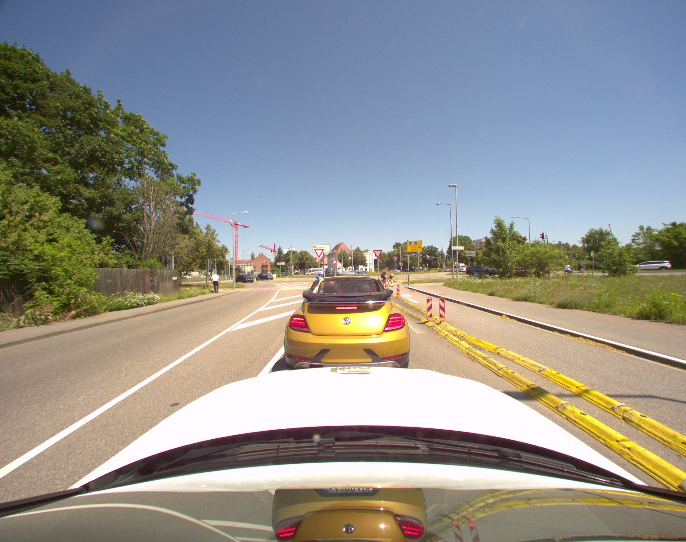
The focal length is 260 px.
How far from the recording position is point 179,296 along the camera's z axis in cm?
1718

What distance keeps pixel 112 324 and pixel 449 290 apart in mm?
16710

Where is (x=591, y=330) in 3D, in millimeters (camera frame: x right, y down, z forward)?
(5423, 1340, 5716)

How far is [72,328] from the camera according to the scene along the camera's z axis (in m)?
8.16

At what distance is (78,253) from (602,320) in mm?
19723

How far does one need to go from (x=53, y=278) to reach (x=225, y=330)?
869cm

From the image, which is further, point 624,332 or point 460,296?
point 460,296

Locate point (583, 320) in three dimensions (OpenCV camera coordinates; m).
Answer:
(6.13, 1.31, 6.67)

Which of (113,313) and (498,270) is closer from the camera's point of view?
(113,313)

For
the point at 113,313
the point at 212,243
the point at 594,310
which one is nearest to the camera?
the point at 594,310

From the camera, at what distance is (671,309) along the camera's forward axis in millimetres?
6171

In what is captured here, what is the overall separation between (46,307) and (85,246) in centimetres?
551

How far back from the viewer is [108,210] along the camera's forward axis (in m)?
15.0

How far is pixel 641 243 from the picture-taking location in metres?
46.3

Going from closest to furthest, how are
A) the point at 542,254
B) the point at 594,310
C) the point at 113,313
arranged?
1. the point at 594,310
2. the point at 113,313
3. the point at 542,254

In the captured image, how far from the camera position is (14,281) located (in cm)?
880

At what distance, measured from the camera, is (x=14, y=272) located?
344 inches

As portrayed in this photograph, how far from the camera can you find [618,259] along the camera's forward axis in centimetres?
2343

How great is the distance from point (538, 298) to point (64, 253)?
1876cm

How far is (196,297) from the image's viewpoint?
18.5m

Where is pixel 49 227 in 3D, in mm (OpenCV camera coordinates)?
(-14119, -1978, 12131)

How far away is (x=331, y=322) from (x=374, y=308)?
617mm

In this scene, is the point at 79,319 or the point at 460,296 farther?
the point at 460,296
